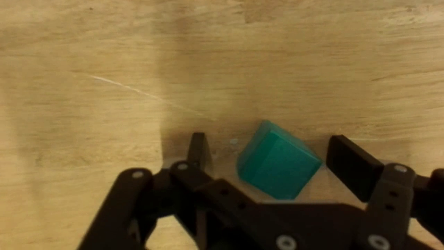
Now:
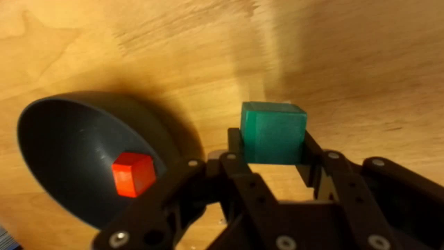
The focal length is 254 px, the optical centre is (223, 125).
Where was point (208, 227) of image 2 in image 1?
out of view
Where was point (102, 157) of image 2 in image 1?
out of view
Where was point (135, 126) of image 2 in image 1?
out of view
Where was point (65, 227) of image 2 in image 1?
out of view
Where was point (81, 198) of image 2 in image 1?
out of view
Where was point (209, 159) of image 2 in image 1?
on the gripper
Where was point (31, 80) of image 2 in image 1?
out of view
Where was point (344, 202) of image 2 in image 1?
on the gripper
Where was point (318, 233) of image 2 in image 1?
on the gripper
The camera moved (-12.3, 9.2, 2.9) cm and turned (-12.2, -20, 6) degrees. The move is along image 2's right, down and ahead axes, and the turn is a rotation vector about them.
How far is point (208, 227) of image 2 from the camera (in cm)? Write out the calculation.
Same point in image 1: out of view, so can't triangulate
Estimated depth ≈ 33.9 cm
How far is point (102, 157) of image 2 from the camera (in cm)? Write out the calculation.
Same point in image 1: out of view, so can't triangulate
Estimated depth ≈ 31.0 cm
